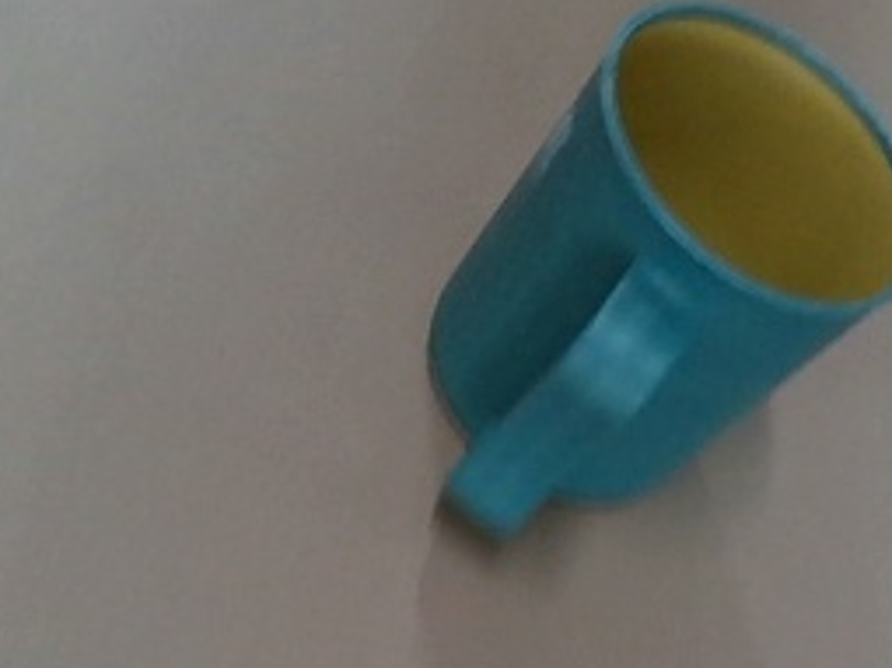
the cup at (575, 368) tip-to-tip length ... 11.5 centimetres.
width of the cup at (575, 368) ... 6.8 centimetres.
